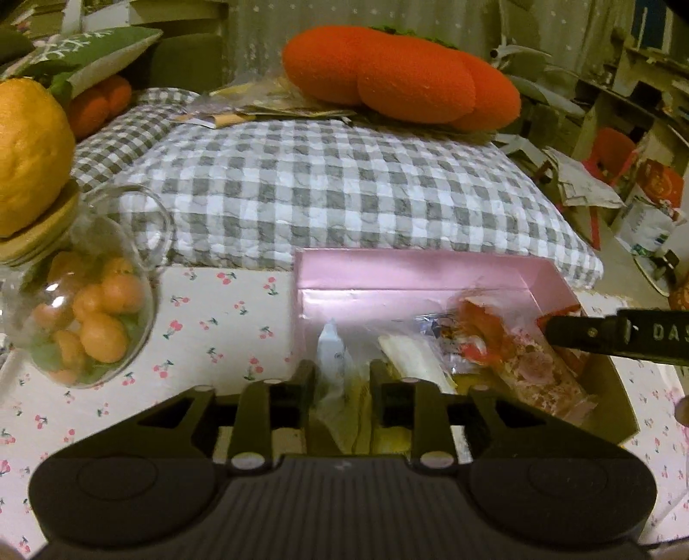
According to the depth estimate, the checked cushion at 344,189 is 28.1 cm from the camera.
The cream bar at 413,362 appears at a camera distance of 18.3 cm.
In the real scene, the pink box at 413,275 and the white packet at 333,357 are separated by 14.7 cm, point to point.
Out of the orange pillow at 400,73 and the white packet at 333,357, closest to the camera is the white packet.
